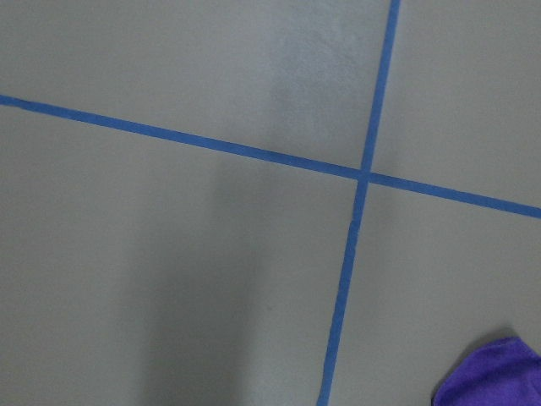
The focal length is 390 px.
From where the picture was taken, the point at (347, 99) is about 0.378 meters away.
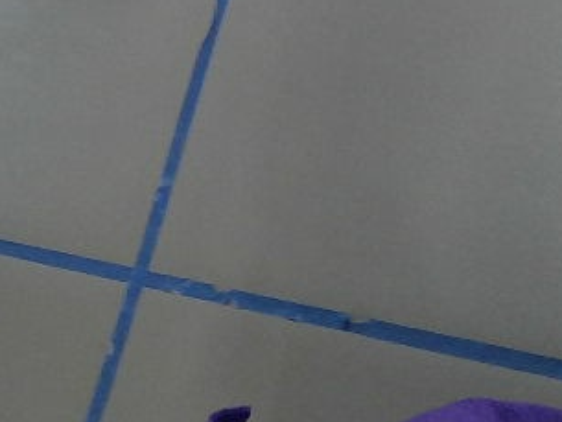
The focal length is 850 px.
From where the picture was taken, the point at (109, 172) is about 0.534 meters away.
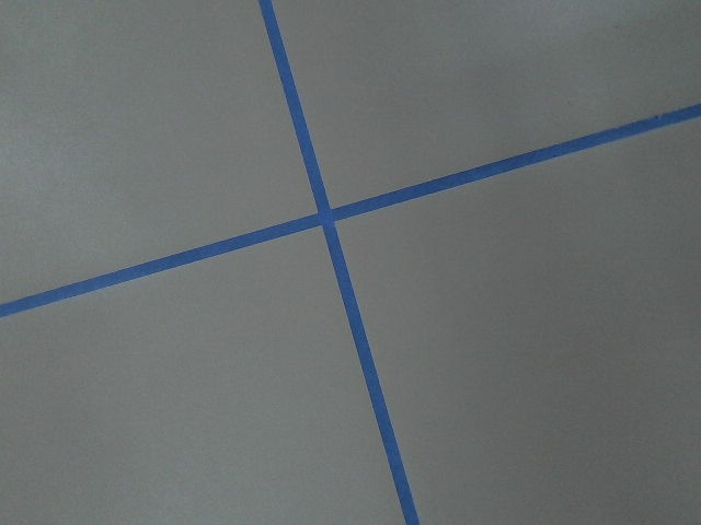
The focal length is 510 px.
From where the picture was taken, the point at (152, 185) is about 0.402 meters away.
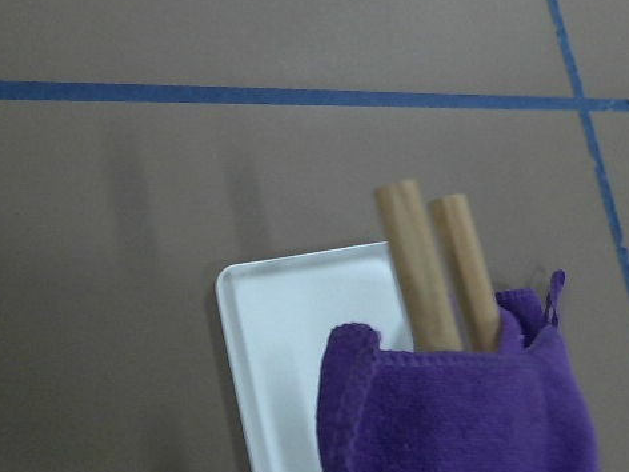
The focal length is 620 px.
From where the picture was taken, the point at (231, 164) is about 0.331 meters away.
